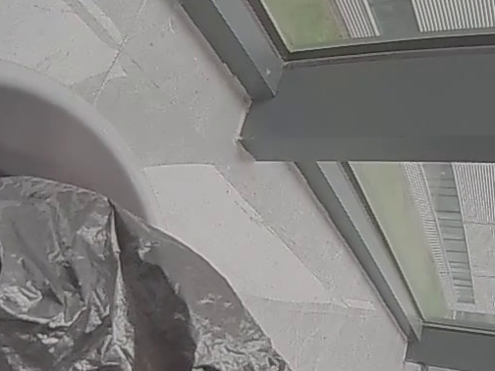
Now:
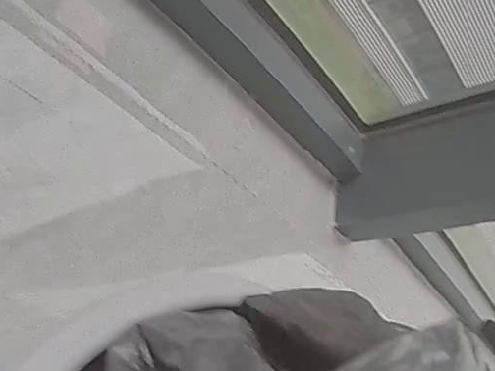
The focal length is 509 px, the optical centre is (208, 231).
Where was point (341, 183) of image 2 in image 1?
[254, 101]
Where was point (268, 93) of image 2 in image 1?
[195, 1]
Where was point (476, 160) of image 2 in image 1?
[383, 102]
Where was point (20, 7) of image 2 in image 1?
out of view
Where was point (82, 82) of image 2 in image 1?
out of view
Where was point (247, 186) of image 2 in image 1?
[157, 83]
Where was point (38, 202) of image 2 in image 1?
out of view
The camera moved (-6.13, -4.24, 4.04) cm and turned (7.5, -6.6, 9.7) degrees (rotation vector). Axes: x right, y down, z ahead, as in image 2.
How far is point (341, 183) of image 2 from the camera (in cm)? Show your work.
Same point in image 1: (254, 101)
Lens distortion: small
Without the rotation = (254, 101) rotated by (-7.5, 6.6, -9.7) degrees = (295, 158)
Shift in x = 295 - 341 = -46 px
Pixels from centre = 295 - 208 = 87 px
Depth = (focal length × move right - pixels from centre × move ahead) / shift = (509 × (-6.13) - 87 × 4.04) / (-46) = (-3120.17 - 351.48) / (-46) = -3471.65 / (-46) = 75.5 cm
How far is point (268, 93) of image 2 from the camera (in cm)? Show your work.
Same point in image 1: (195, 1)
Lens distortion: too large to triangulate
Estimated depth ≈ 61.9 cm
